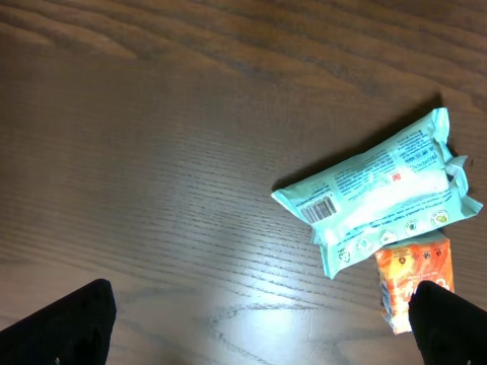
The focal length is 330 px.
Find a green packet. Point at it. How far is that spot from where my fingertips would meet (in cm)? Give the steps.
Where the fingertips would meet: at (255, 299), depth ≈ 9.5 cm
Green packet: at (389, 196), depth ≈ 22.9 cm
Forward = object depth − fingertip depth = 22.9 − 9.5 = 13.4 cm
Right of the fingertips ≈ 9.1 cm
Down from the fingertips ≈ -2.4 cm
Total distance = √(forward² + right² + down²) = √(13.4² + 9.1² + (-2.4)²) = 16.4 cm
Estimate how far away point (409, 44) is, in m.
0.22
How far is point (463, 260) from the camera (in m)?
0.27
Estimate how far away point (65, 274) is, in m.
0.29
